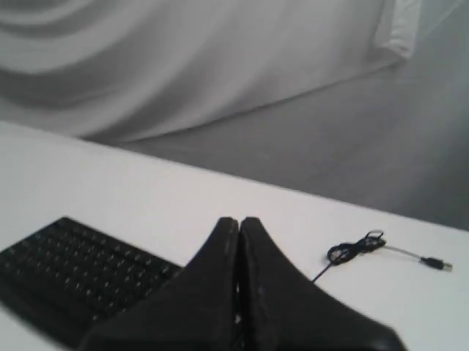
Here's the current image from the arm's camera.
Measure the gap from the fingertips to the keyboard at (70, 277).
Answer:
15.9 inches
